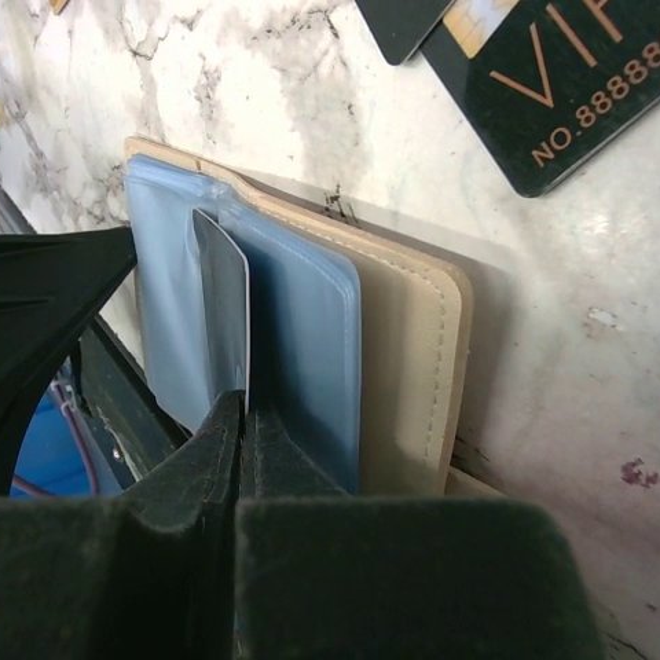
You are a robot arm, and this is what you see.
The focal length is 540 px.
**To help a person at the camera spot the black card located at column 400, row 24, should I tell them it's right or left of the thin dark credit card located at column 547, row 79?**
left

**To help someone find the thin dark credit card located at column 547, row 79, should I tell them to look left of the black card located at column 400, row 24 in the image?**
no

